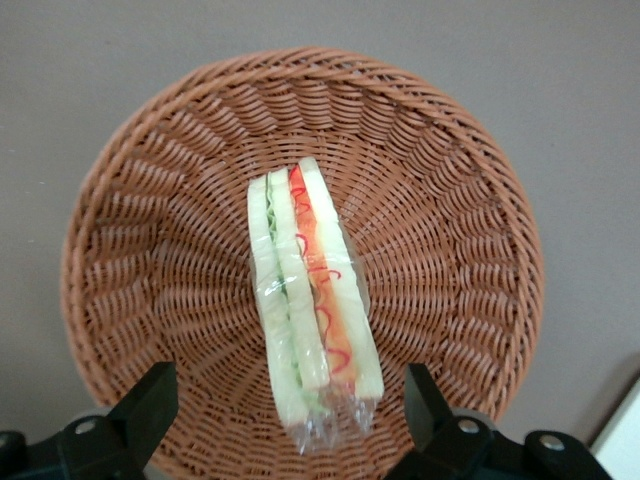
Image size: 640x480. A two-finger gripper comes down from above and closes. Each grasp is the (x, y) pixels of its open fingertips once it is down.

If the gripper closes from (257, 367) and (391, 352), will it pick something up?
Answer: Yes

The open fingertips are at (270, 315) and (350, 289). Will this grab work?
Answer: No

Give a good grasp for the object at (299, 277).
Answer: [[238, 314], [380, 278]]

